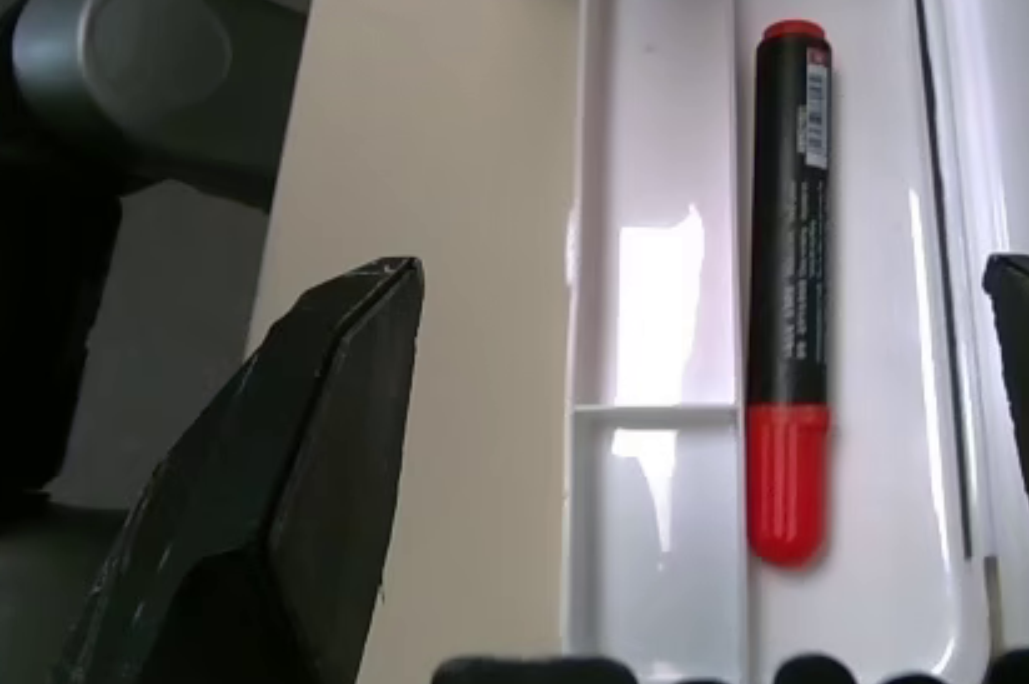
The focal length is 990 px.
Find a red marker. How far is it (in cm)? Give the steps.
Position in the image: (787, 338)
Edges: (785, 565), (789, 21)
Apparent span = sqrt((789 - 785)^2 + (565 - 21)^2) = 544 px
Real span: about 12.4 cm
Distance from the camera = focal length * real span / apparent span = 990 * 12.4 / 544 = 22.6 cm
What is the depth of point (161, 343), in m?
1.060
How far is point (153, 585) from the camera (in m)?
0.072
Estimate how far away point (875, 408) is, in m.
0.217
